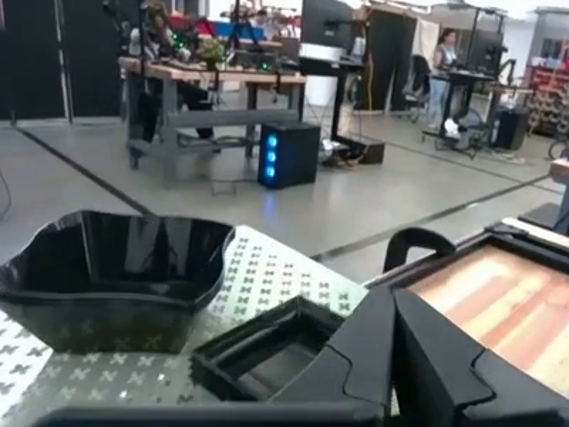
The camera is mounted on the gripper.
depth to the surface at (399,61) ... 541 centimeters.
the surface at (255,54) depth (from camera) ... 384 centimeters.
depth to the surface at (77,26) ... 440 centimeters.
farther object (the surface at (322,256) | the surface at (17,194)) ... The surface at (17,194).
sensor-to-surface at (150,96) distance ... 378 centimeters.
